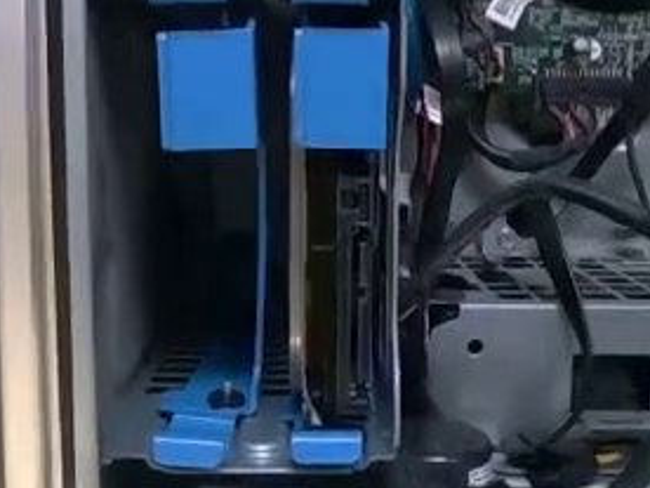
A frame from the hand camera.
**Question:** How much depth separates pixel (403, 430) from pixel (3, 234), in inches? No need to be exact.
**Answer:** Approx. 5 inches.

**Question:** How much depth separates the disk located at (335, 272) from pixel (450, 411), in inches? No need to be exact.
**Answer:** Approx. 2 inches.

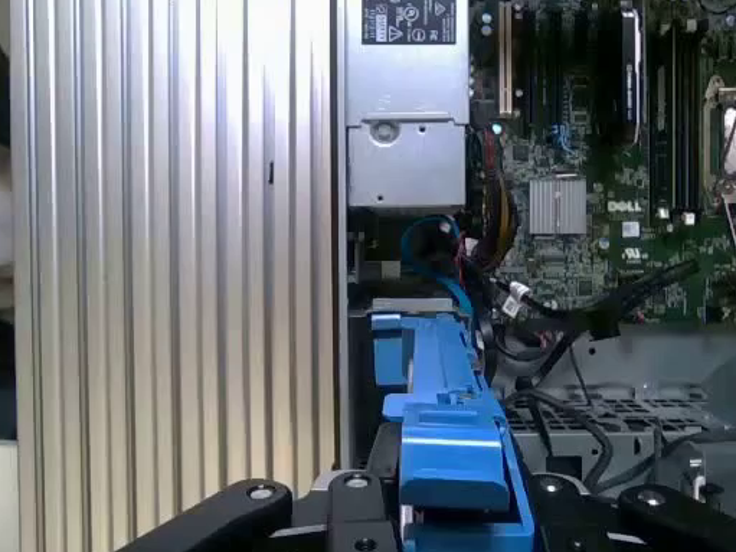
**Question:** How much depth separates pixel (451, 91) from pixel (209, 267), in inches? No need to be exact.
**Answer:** Approx. 7 inches.

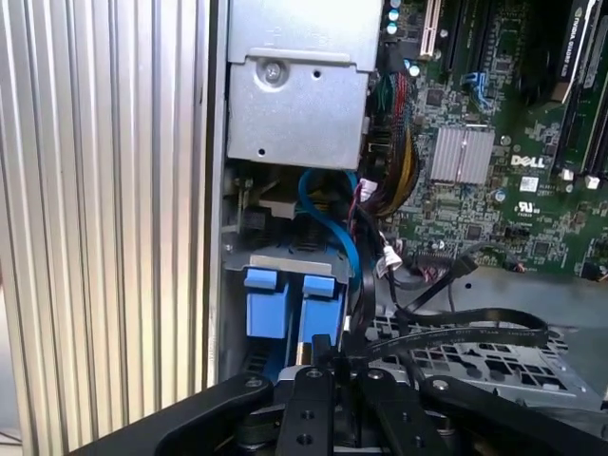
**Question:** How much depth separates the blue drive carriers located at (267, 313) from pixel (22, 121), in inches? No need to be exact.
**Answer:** Approx. 6 inches.

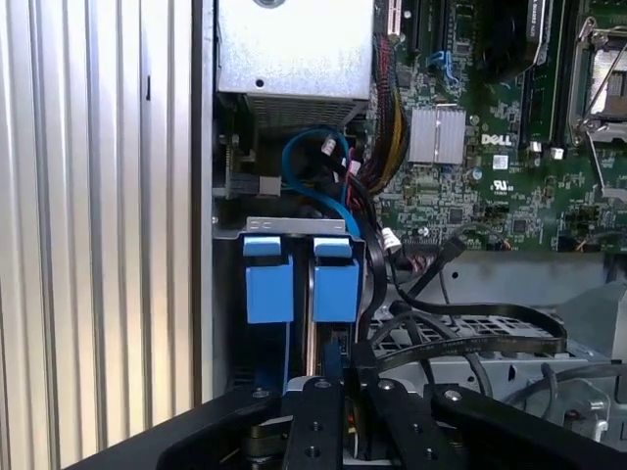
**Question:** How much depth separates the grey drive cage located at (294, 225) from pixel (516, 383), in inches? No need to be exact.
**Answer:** Approx. 3 inches.

